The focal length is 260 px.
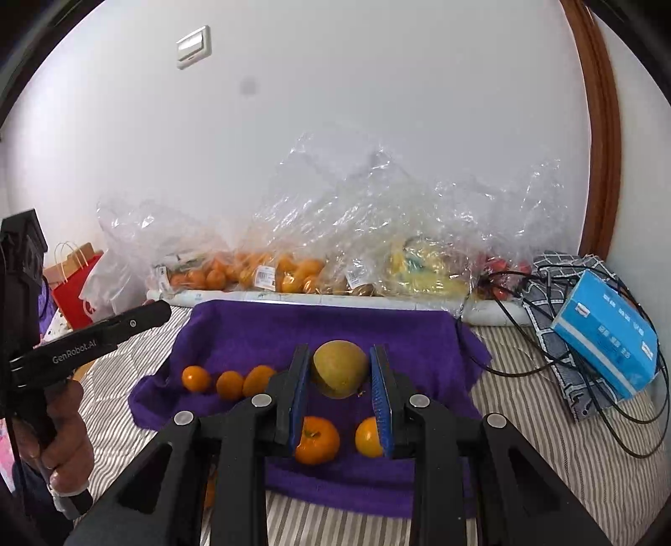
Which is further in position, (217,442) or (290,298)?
(290,298)

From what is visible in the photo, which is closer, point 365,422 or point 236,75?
point 365,422

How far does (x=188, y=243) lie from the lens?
423 mm

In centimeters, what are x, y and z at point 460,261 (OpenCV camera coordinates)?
(14.7, -3.0, 29.3)

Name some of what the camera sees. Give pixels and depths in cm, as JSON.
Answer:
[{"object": "yellow-green fruit", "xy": [340, 368], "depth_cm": 10.3}]

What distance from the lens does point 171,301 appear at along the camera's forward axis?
415 mm

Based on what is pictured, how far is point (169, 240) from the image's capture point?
1.241 ft

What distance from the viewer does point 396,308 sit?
30.2cm

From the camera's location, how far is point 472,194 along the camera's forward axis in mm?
293

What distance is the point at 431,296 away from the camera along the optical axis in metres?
0.305

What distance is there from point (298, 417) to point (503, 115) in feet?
1.600

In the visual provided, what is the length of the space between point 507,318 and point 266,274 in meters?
0.370

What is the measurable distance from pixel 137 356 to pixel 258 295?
24.3 centimetres

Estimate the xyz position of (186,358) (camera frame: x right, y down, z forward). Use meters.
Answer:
(-0.196, 0.092, 0.278)

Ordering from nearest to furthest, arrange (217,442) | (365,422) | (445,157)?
(217,442) < (365,422) < (445,157)

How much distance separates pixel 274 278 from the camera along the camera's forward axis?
1.323 ft

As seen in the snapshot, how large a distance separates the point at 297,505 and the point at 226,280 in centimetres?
40.7

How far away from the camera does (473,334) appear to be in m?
0.269
